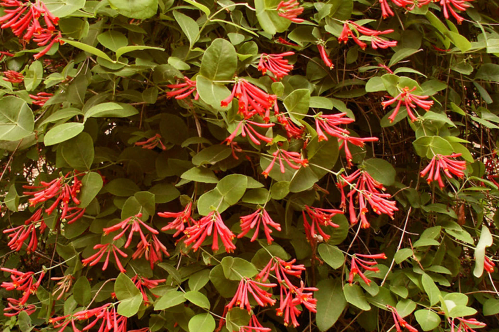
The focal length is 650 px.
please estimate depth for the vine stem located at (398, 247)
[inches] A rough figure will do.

40

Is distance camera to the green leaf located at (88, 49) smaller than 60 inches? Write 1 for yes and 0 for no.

1

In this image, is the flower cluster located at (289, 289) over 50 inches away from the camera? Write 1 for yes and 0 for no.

0

